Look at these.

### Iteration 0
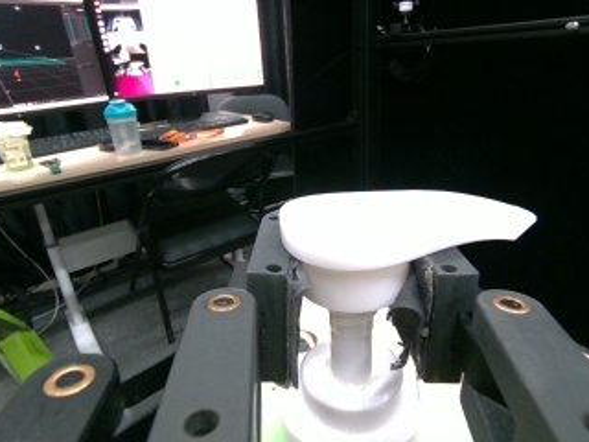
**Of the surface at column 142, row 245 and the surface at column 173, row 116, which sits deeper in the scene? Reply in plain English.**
The farther one is the surface at column 173, row 116.

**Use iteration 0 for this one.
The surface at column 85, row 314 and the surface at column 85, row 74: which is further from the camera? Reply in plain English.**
The surface at column 85, row 314 lies farther out.

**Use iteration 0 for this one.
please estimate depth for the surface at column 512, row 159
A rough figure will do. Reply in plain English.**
Somewhere near 118 centimeters.


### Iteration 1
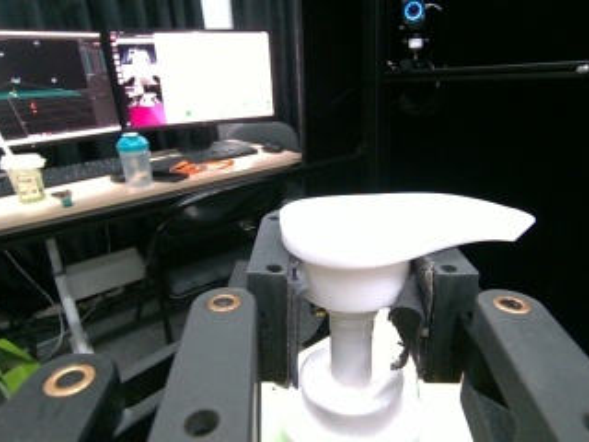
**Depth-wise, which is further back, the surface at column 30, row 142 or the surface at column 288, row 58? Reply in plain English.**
I'd go with the surface at column 288, row 58.

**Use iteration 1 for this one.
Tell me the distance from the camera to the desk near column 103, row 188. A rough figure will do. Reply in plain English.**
125 centimeters.

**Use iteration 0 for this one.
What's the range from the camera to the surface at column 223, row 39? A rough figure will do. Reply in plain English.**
161 centimeters or so.

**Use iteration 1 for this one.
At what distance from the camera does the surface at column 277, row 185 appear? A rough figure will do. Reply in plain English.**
Close to 128 centimeters.

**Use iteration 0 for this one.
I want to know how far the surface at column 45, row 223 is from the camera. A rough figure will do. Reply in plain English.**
Its depth is about 145 centimeters.

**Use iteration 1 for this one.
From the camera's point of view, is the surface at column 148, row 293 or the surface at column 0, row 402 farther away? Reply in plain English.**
That would be the surface at column 148, row 293.

